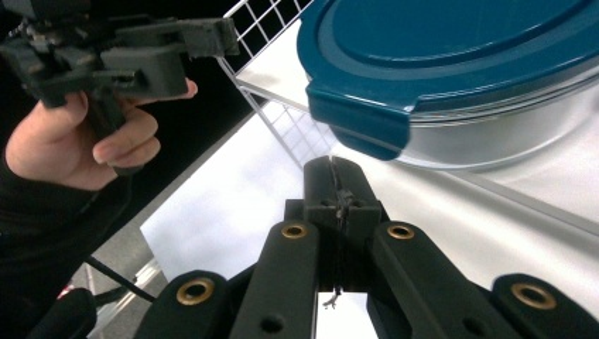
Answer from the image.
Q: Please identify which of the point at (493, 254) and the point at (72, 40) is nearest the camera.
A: point at (72, 40)
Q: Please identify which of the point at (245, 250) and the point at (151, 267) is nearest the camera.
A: point at (245, 250)
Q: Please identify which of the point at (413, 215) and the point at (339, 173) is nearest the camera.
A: point at (339, 173)
